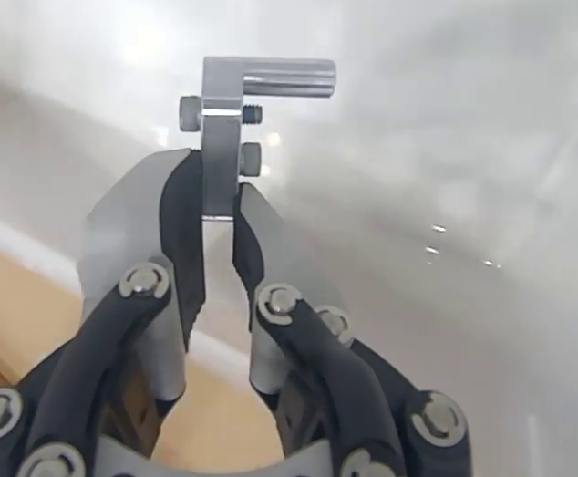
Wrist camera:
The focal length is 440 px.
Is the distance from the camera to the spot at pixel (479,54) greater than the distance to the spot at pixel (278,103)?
No
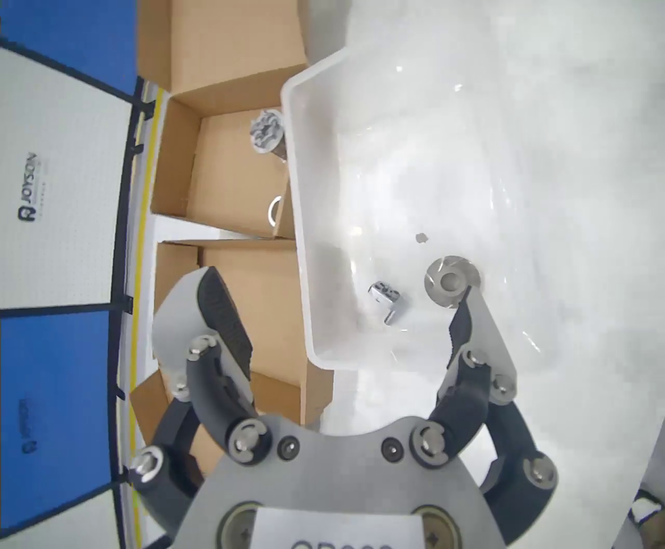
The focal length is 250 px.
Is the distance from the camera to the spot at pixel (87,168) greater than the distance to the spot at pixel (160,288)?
Yes
